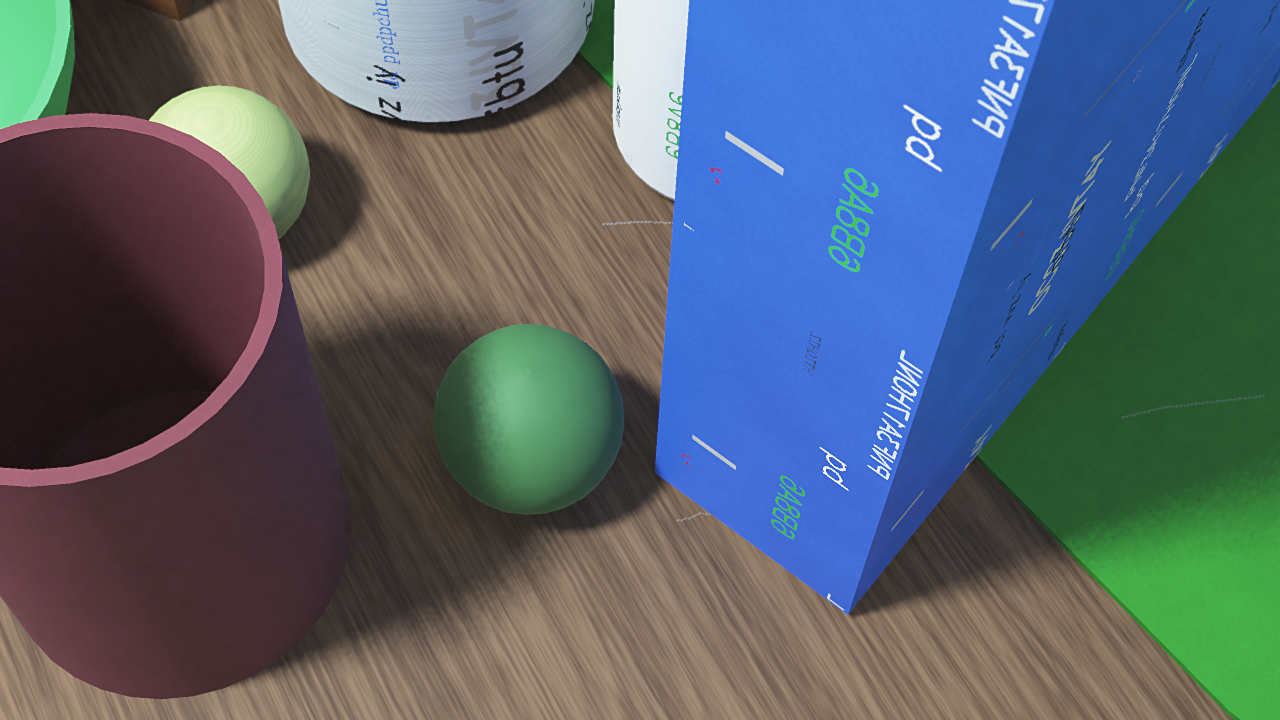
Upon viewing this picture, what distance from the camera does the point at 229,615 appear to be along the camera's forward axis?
349 mm

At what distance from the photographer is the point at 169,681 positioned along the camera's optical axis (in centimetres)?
36.6

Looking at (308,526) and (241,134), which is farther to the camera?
(241,134)

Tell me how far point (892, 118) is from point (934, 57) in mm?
17

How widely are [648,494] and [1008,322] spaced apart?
0.339 ft

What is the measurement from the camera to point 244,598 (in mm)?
347

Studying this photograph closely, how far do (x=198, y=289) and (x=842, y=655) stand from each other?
15.5 cm

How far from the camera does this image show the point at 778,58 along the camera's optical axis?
25.9 centimetres

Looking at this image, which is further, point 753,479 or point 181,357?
point 181,357

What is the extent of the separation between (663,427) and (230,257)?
0.096 meters

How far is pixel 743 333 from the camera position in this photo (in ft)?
1.069

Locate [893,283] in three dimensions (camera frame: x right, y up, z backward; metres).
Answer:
(0.040, 0.012, -0.281)

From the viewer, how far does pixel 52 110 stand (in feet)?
1.290

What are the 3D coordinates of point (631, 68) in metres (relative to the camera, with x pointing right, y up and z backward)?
(-0.002, 0.066, -0.405)

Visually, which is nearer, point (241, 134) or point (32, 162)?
point (32, 162)

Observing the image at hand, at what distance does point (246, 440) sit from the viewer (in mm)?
308

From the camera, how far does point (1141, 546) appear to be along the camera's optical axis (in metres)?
0.395
